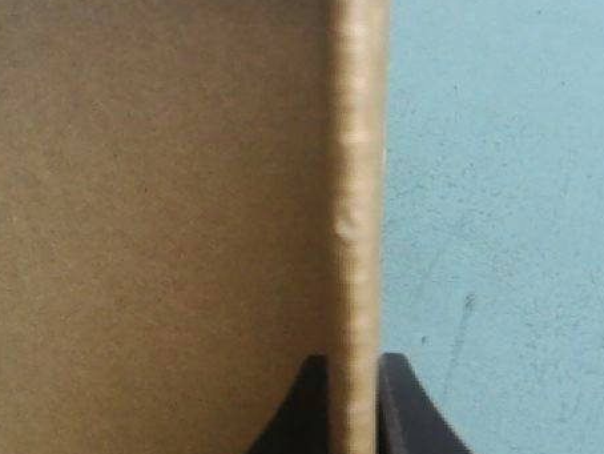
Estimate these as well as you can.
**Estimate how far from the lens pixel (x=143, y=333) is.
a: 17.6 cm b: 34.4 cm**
a: 17.6 cm

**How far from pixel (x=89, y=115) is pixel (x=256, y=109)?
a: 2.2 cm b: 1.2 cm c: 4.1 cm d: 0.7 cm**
c: 4.1 cm

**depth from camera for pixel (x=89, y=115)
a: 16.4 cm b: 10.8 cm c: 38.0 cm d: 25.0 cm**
a: 16.4 cm

